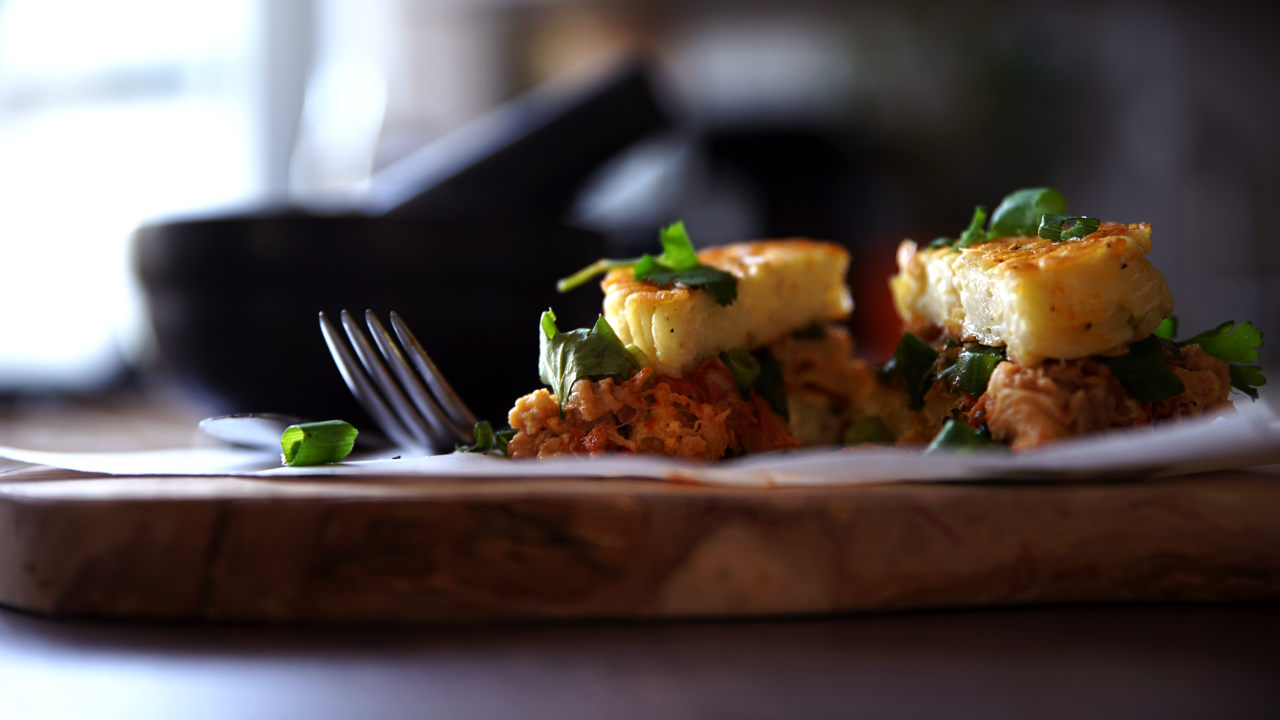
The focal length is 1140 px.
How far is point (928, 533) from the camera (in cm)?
22.3
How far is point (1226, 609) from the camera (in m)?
0.229
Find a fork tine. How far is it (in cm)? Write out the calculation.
Pixel: (363, 386)
Endpoints: (320, 313), (404, 446)
Size in pixels = sqrt((404 - 320)^2 + (446 - 313)^2) = 157 px
True size ≈ 4.1 cm
Depth = focal length * true size / size in pixels = 1140 * 4.1 / 157 = 29.8 cm
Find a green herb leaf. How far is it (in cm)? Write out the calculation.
Pixel: (580, 355)
Endpoints: (539, 358), (630, 354)
Size in pixels = sqrt((630 - 539)^2 + (358 - 354)^2) = 91 px
True size ≈ 2.2 cm
Depth = focal length * true size / size in pixels = 1140 * 2.2 / 91 = 27.6 cm
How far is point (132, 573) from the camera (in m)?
0.226
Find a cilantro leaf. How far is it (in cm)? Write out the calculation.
Pixel: (666, 268)
Endpoints: (561, 278), (736, 278)
Size in pixels = 736 - 561 = 175 px
True size ≈ 4.5 cm
Depth = focal length * true size / size in pixels = 1140 * 4.5 / 175 = 29.3 cm
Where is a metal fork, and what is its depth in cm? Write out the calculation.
Pixel: (404, 395)
Endpoints: (323, 313), (457, 442)
Size in pixels = sqrt((457 - 323)^2 + (442 - 313)^2) = 186 px
True size ≈ 4.8 cm
Depth = focal length * true size / size in pixels = 1140 * 4.8 / 186 = 29.4 cm
